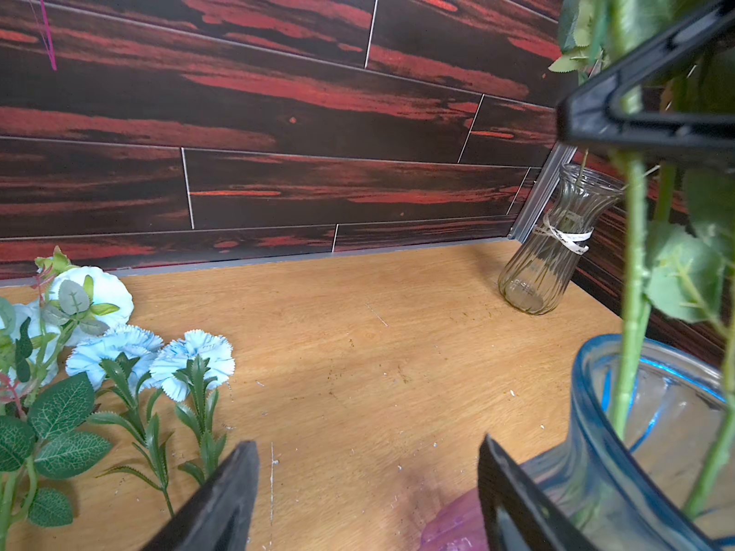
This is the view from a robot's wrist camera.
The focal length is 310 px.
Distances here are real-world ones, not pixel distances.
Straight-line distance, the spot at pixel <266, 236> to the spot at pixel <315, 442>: 30.1 cm.
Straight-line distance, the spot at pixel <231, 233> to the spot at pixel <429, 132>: 34.9 cm.
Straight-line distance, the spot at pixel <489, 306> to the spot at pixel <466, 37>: 38.0 cm.
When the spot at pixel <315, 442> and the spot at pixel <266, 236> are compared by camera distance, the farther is the spot at pixel <266, 236>.
